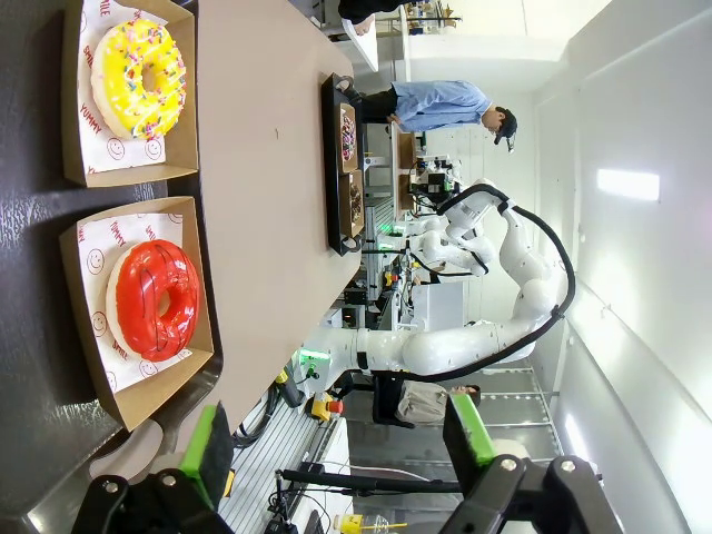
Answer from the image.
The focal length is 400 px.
(1) What's the camera depth reading for the point at x=76, y=510? (Unit: meters)
Solution: about 0.20 meters
(2) Camera-to-point at x=591, y=30 range? (Unit: meters)
Solution: about 2.91 meters
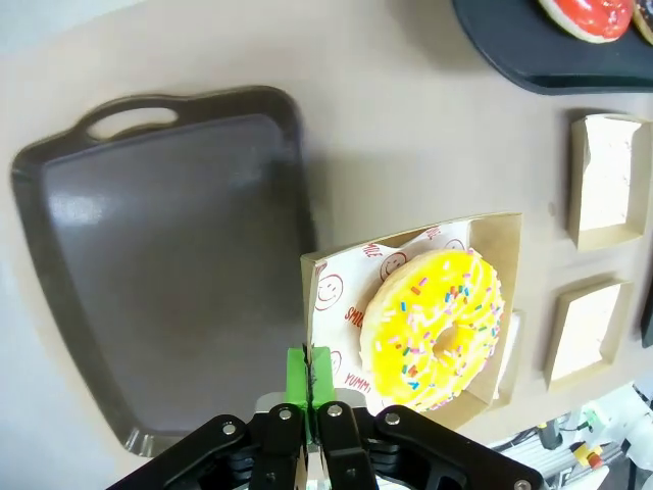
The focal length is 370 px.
(3) What's the camera depth reading for the point at x=395, y=153? (Unit: meters)
Solution: about 0.31 meters
(4) Camera-to-point at x=36, y=195 range? (Unit: meters)
Solution: about 0.29 meters
